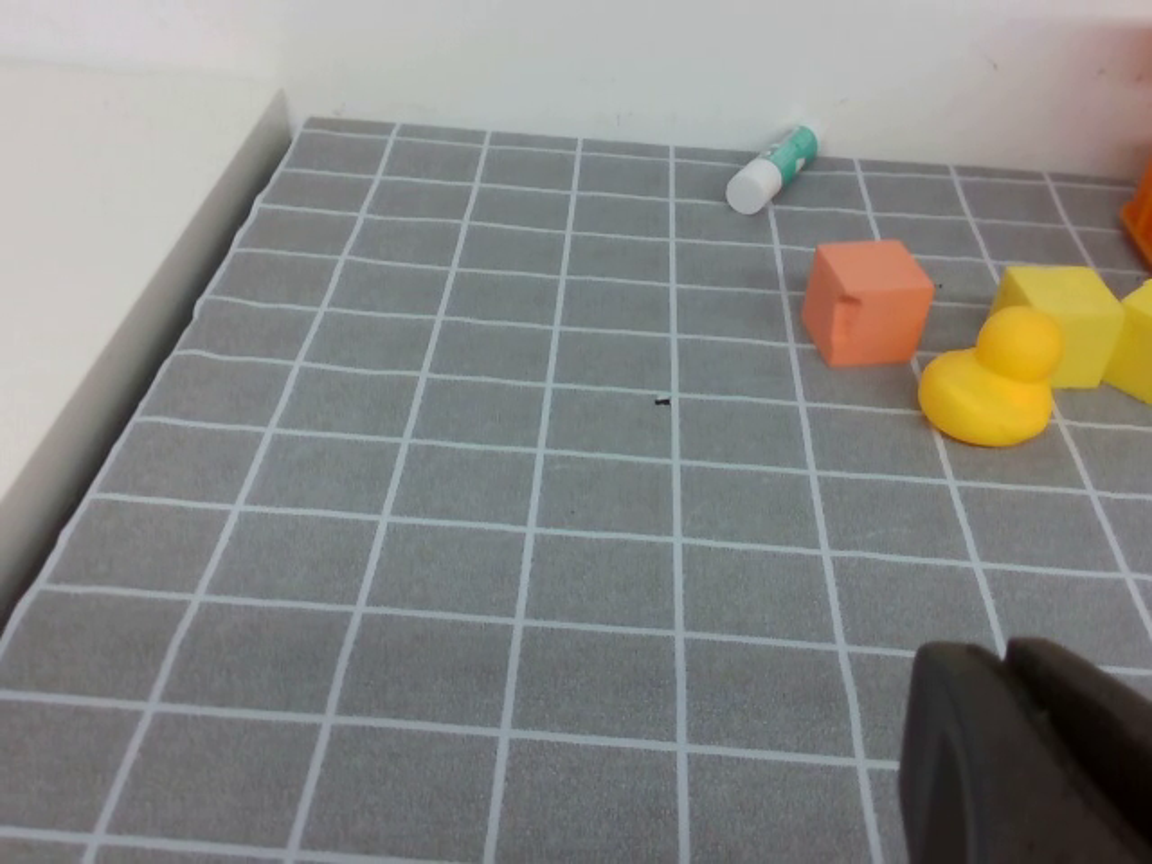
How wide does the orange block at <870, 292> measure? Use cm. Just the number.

5.4

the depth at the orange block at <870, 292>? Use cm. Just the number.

42.3

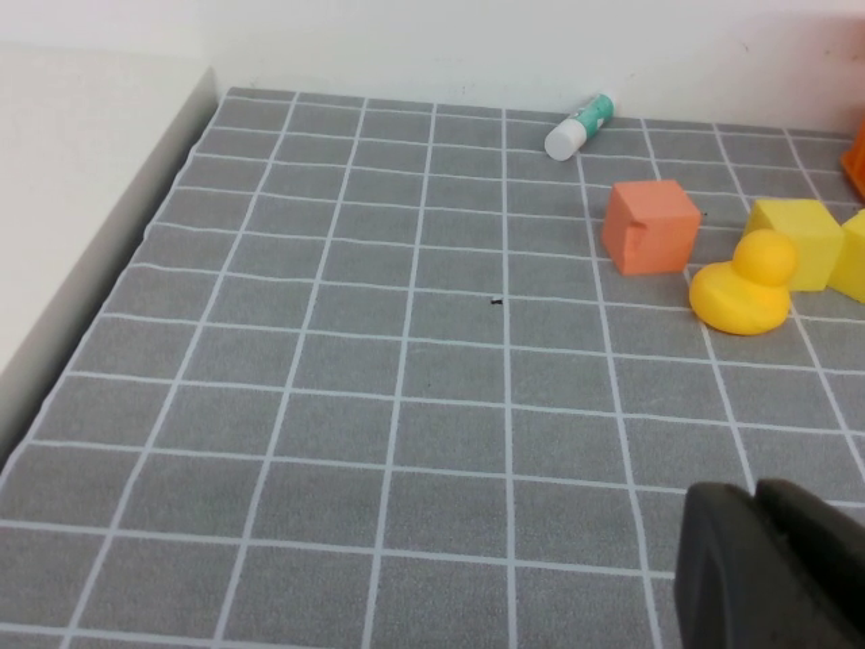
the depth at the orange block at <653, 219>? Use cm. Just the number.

42.2

